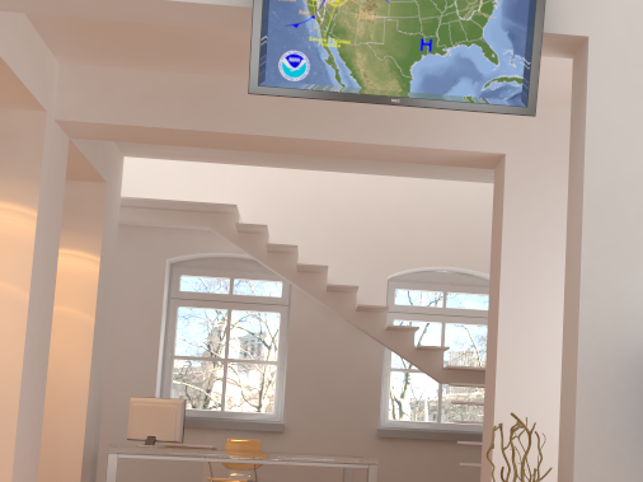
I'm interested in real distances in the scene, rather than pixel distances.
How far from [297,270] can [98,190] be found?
2.10 metres

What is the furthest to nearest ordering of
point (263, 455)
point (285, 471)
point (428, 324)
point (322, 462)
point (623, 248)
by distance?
1. point (428, 324)
2. point (285, 471)
3. point (322, 462)
4. point (263, 455)
5. point (623, 248)

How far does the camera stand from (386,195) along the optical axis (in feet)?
39.3

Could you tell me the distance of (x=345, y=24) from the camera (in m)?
5.41

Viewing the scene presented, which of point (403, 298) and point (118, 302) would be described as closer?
point (118, 302)

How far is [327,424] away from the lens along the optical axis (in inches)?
456

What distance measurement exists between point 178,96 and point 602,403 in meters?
4.03

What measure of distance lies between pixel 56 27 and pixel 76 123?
918 mm

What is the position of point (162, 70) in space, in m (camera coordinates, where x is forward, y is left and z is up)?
(8.03, 1.10, 1.18)

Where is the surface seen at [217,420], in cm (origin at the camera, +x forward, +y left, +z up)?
(1192, 108, -189)

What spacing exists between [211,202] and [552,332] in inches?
163

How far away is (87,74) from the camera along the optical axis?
26.4ft

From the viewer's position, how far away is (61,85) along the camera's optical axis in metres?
8.04

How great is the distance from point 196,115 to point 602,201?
3.48 m

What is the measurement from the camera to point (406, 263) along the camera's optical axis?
11847 mm

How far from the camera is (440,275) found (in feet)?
40.0

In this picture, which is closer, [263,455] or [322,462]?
[263,455]

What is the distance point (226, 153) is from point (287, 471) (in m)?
3.38

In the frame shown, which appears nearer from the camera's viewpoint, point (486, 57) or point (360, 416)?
point (486, 57)

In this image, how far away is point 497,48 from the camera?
542cm

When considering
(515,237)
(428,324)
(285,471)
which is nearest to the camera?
(515,237)

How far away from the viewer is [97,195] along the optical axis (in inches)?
393

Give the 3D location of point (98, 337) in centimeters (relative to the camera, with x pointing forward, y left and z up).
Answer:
(1001, 193, -85)
